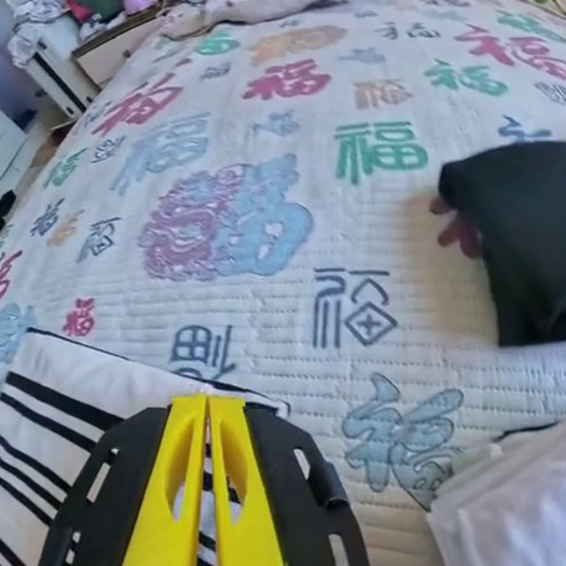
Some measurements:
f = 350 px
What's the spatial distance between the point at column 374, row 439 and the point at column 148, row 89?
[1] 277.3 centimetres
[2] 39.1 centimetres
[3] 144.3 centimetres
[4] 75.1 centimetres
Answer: [4]
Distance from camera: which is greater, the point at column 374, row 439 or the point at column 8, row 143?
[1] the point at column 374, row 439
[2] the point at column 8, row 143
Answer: [2]
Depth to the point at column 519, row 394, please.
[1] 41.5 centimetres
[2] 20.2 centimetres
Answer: [2]
